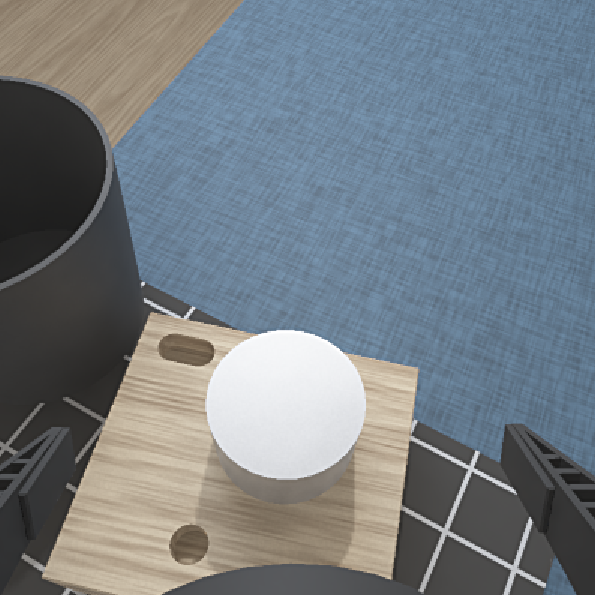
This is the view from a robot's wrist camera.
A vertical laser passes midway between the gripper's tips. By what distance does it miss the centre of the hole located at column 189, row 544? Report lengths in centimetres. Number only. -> 3.3
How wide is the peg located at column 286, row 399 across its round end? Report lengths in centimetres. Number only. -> 4.8
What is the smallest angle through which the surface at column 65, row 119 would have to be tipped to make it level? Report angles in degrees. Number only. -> 86
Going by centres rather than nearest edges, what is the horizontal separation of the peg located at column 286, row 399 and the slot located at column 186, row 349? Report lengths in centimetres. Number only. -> 4.9
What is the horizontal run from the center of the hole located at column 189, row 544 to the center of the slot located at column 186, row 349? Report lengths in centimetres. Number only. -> 6.9
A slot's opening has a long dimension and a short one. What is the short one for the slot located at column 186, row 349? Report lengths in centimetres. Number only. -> 1.1
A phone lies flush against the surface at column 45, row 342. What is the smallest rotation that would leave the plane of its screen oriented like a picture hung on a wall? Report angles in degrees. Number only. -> 4
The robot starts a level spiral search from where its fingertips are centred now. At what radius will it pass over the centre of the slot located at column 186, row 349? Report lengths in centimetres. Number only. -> 6.7
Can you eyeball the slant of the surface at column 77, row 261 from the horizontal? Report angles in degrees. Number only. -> 87
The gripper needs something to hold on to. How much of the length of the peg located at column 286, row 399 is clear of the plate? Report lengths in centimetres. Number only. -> 3.0
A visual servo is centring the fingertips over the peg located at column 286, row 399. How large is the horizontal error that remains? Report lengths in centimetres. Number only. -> 2.3
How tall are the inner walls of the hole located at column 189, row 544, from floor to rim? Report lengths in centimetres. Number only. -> 1.0
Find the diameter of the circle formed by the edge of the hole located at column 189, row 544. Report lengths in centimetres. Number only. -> 1.2
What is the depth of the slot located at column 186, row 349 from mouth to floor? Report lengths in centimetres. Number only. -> 1.1
